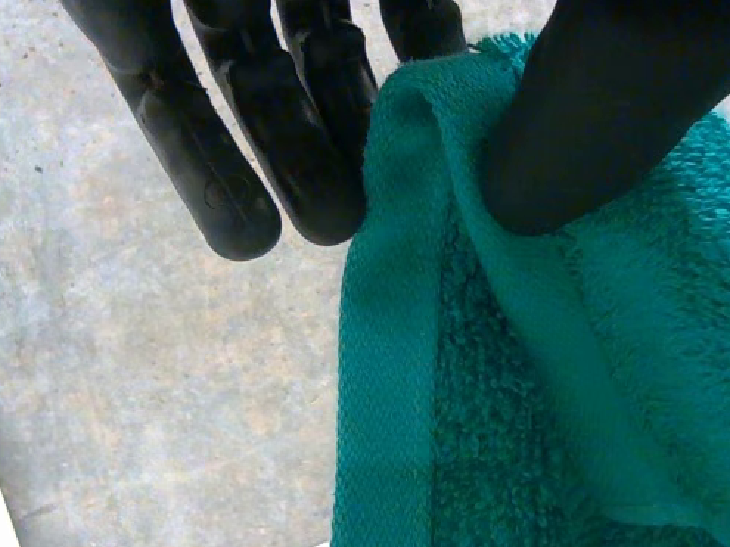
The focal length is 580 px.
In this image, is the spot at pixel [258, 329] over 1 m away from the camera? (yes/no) No.
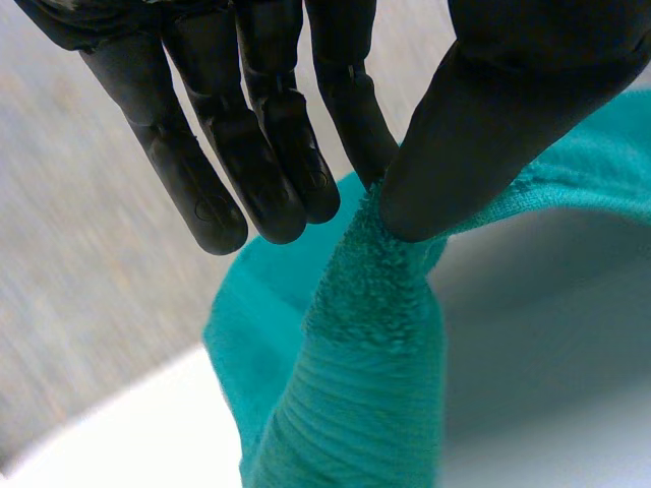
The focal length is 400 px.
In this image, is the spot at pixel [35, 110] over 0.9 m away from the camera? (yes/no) No.
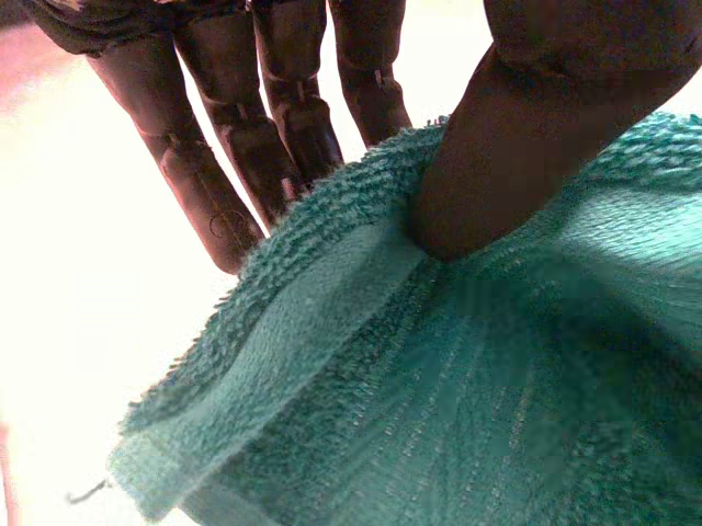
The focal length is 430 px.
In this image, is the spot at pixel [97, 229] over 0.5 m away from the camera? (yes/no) Yes.
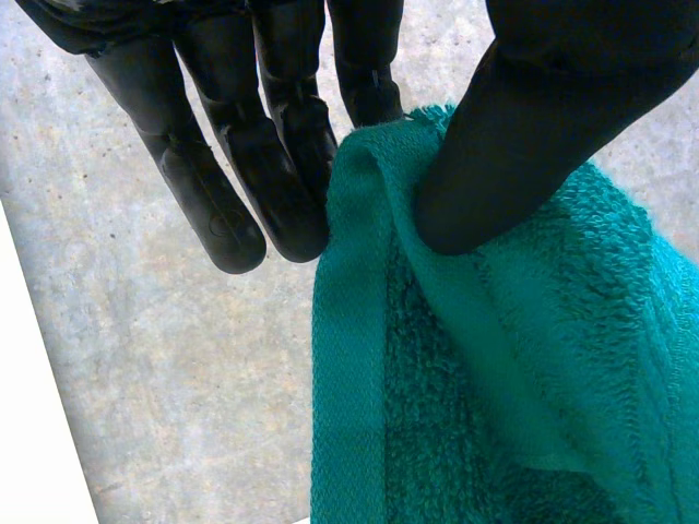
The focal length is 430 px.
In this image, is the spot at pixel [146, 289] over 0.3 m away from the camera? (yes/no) Yes.
